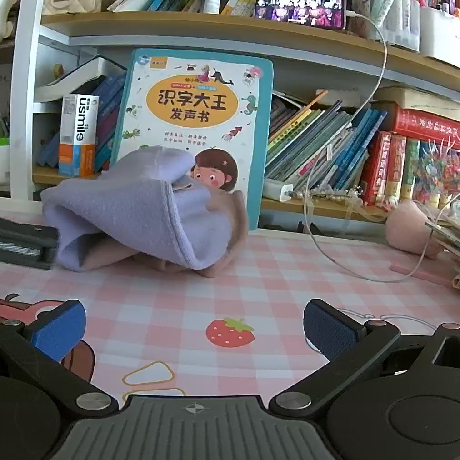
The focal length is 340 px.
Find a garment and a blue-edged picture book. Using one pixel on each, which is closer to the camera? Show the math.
Garment: at (144, 207), depth ≈ 26.4 cm
Blue-edged picture book: at (205, 104), depth ≈ 51.4 cm
Compare the depths: 26.4 < 51.4
Closer: garment
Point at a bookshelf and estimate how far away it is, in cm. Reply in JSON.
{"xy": [266, 38], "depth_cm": 51.6}
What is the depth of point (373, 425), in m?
0.045
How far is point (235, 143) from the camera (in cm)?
50.9
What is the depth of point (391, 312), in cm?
29.1
